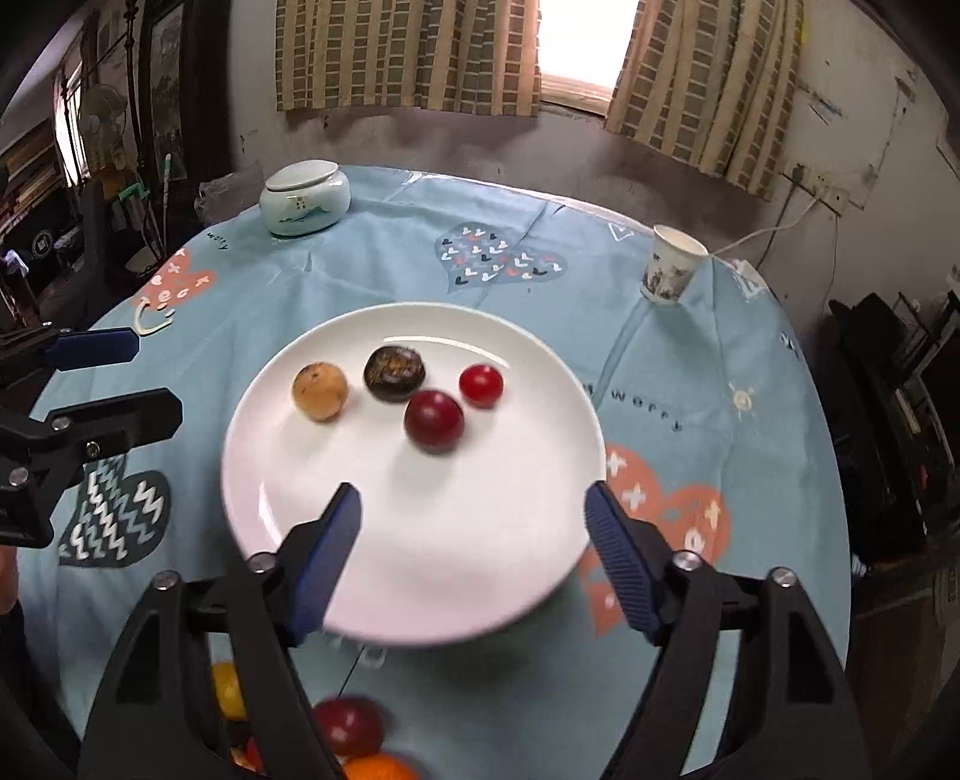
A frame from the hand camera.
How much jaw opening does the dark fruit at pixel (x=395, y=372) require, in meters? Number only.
0.045
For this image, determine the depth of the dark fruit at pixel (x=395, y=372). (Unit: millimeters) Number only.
262
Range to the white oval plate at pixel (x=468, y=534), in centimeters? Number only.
21.7
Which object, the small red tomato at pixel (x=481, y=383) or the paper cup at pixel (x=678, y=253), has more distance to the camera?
paper cup
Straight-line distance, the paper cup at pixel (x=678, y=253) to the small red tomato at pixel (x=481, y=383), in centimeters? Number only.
28.0
